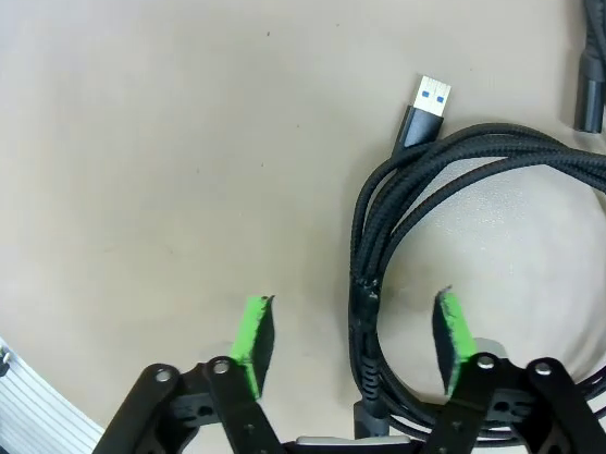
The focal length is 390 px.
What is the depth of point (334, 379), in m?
0.18
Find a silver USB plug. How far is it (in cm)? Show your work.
Position in the image: (432, 102)
Opposite edges: (417, 90), (445, 101)
Size in the image = sqrt((445 - 417)**2 + (101 - 90)**2) = 30 px
True size ~ 1.1 cm
Distance = focal length * true size / size in the image = 390 * 1.1 / 30 = 14.3 cm
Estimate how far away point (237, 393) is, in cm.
8.6
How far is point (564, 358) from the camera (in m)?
0.18
